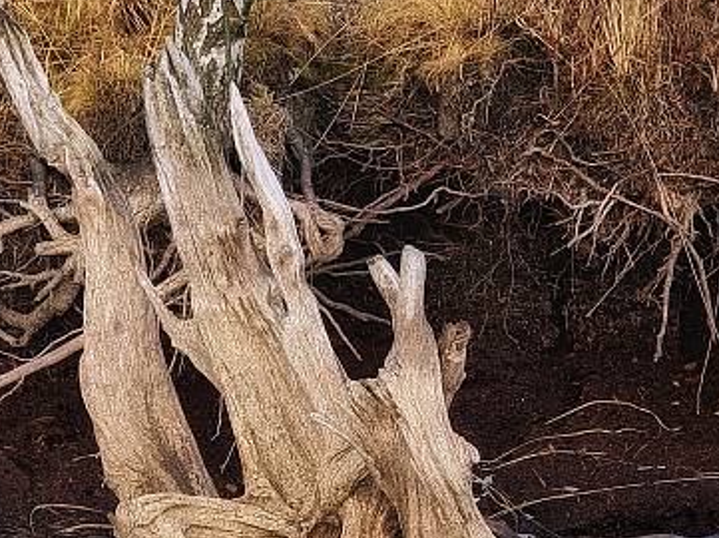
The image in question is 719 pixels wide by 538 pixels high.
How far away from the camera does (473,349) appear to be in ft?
20.9

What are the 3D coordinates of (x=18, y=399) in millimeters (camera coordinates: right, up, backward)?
(-1387, -529, -6132)

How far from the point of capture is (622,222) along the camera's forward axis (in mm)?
6088

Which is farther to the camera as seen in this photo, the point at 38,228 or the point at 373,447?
the point at 38,228

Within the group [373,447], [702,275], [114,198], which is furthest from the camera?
[702,275]

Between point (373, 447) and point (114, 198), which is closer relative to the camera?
point (373, 447)

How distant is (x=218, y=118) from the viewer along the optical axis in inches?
207

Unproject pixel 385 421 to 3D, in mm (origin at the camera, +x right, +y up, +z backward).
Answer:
(52, -306, -3063)

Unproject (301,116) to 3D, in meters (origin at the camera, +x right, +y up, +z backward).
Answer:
(-0.23, 0.60, -6.08)

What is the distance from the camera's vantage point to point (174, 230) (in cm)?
363

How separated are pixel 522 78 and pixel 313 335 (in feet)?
9.69

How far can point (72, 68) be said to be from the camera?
19.6ft

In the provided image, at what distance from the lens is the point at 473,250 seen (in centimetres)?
634

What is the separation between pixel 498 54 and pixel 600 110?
454mm

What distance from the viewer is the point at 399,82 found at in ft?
20.1

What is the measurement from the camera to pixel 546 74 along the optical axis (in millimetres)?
6135

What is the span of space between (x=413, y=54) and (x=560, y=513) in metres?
1.90

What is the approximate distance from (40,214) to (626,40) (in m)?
2.35

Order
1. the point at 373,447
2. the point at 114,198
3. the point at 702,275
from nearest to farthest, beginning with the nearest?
the point at 373,447
the point at 114,198
the point at 702,275

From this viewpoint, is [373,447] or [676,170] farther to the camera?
[676,170]

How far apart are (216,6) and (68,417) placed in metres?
1.91

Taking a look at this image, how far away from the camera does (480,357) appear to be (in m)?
6.33

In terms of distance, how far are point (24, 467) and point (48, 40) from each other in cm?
168
